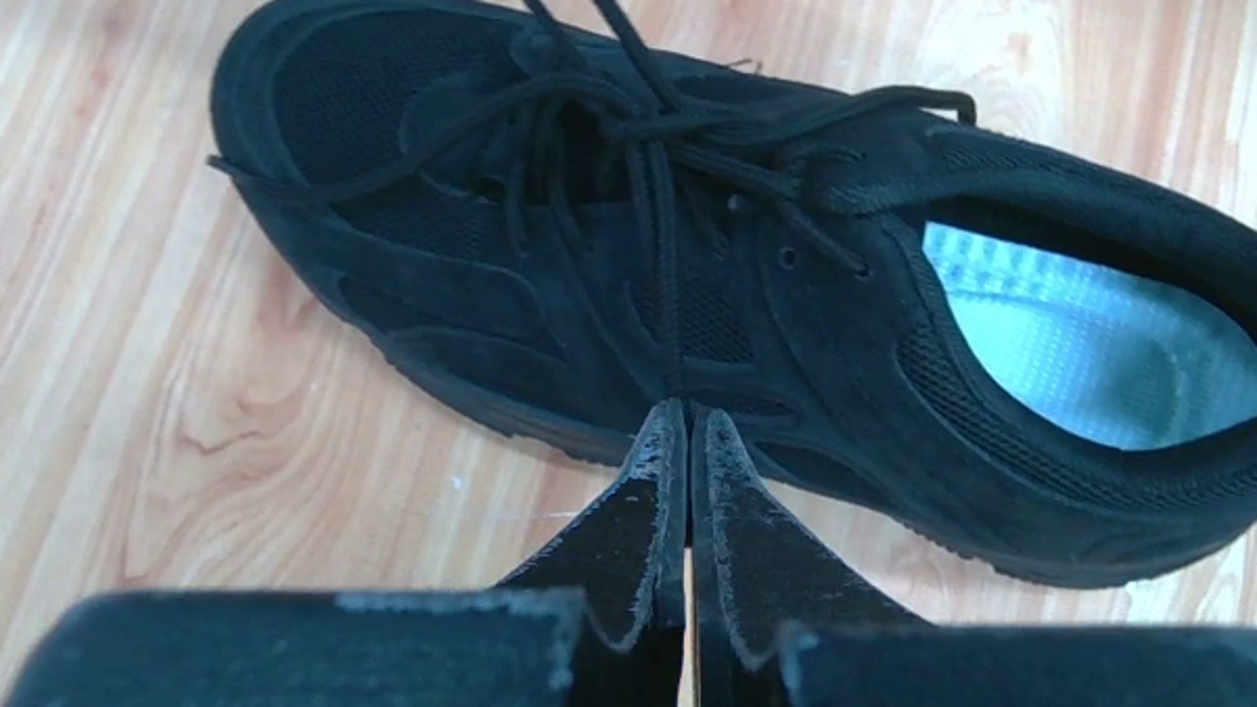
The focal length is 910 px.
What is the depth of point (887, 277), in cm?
16.8
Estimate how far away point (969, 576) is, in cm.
25.7
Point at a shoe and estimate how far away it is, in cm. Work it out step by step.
Pixel: (1013, 354)
Edge pixels: (278, 0), (1242, 530)
Span in the image = √((1242 - 278)² + (530 - 0)²) = 1100 px
Actual span ≈ 24.3 cm
Distance from the camera = focal length · actual span / span in the image = 910 · 24.3 / 1100 = 20.1 cm
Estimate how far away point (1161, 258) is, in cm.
18.8
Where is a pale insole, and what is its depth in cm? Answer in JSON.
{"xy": [1099, 344], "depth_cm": 21.7}
